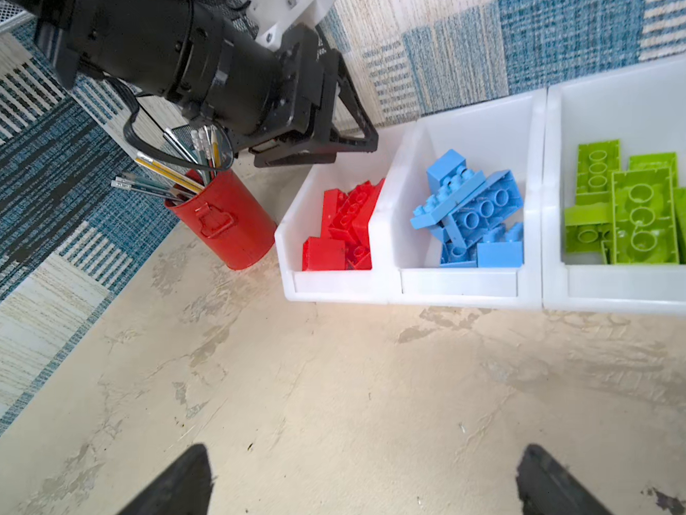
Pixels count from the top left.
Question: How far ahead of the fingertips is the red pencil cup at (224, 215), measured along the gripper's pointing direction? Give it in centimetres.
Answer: 35.8 cm

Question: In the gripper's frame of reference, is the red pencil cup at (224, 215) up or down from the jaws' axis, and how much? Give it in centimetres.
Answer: 4.8 cm down

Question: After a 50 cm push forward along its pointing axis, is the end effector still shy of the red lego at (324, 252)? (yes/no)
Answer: no

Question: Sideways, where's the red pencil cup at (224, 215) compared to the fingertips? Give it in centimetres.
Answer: 17.1 cm to the left

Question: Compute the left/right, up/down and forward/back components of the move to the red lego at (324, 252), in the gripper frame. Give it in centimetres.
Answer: 3.7 cm to the left; 5.2 cm down; 25.9 cm forward

